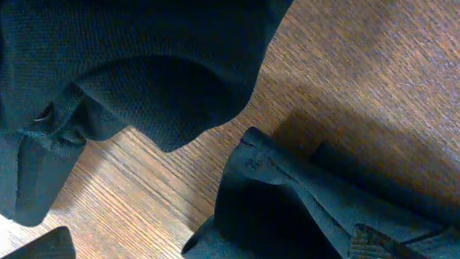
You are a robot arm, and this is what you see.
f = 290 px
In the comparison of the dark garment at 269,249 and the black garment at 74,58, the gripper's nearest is the dark garment.
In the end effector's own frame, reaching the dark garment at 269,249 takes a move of 0.026 m to the right, 0.029 m down and 0.023 m forward.
